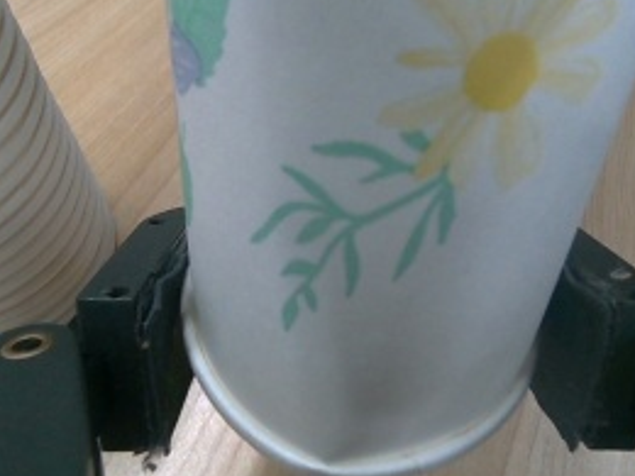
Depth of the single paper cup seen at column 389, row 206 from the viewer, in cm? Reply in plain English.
Looking through the camera, the single paper cup seen at column 389, row 206 is about 5.2 cm away.

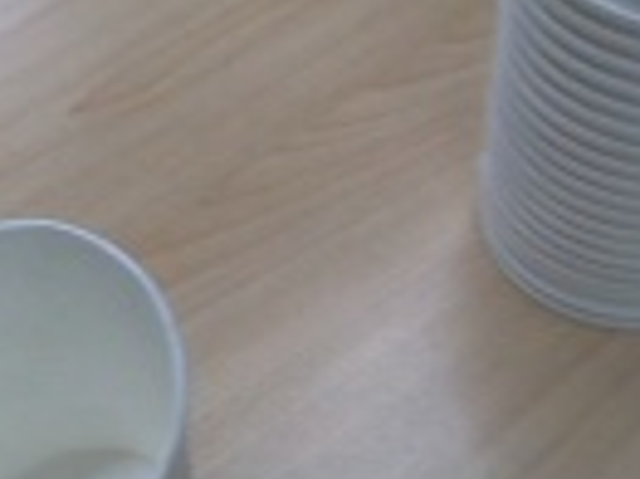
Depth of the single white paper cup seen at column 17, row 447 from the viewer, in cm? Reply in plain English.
Looking through the camera, the single white paper cup seen at column 17, row 447 is about 24.9 cm away.

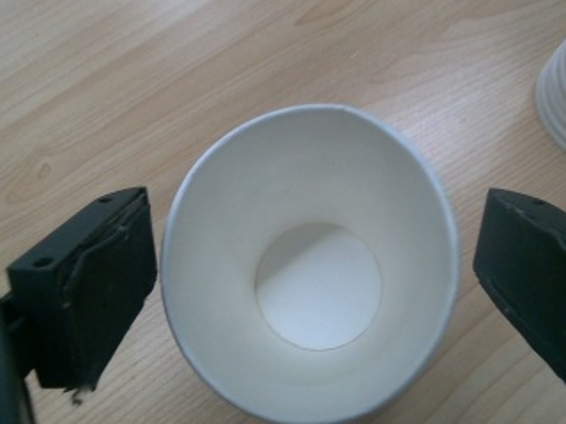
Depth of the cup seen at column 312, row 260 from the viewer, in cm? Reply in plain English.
Looking through the camera, the cup seen at column 312, row 260 is about 16.8 cm away.

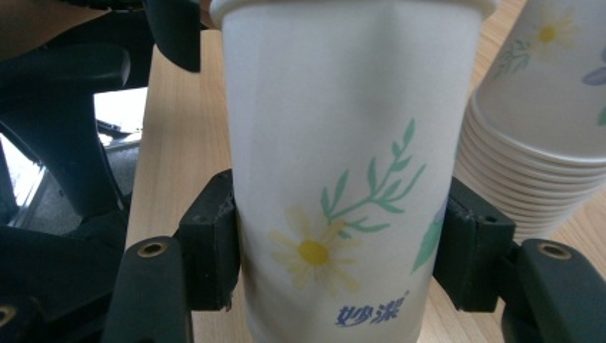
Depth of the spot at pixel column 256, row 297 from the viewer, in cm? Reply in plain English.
Looking through the camera, the spot at pixel column 256, row 297 is about 8.2 cm away.

